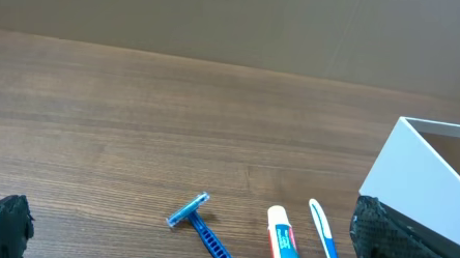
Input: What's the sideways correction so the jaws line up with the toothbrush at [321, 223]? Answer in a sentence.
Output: To be in line with the toothbrush at [321, 223], the fingertips should slide 120 mm to the right.
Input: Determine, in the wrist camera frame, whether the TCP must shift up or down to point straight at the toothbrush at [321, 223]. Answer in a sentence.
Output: To aim directly at the toothbrush at [321, 223], the end effector must shift, in its own camera frame, down.
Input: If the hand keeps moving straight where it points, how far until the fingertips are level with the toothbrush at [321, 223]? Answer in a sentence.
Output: Ignoring sideways offset, the toothbrush at [321, 223] is ahead of the fingertips along the gripper's axis by 156 mm.
